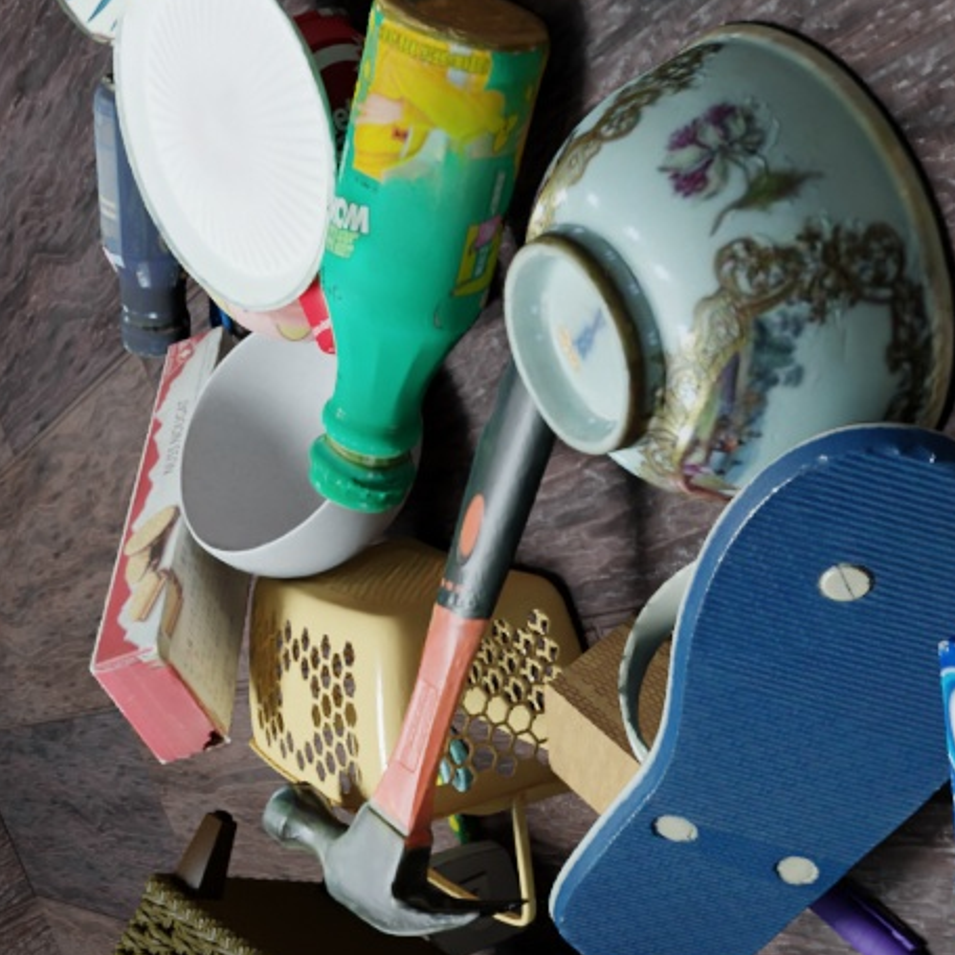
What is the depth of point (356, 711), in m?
0.886
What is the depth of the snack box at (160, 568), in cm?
101.5
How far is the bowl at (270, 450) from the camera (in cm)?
95.0
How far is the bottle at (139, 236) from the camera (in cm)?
107.7
